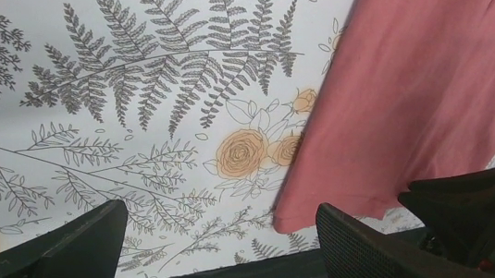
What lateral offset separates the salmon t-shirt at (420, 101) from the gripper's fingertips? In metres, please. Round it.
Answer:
right: 0.17m
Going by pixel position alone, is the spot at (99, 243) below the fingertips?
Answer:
yes
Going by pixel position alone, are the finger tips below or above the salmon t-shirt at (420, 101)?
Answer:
below
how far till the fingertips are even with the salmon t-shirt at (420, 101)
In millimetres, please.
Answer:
~152mm
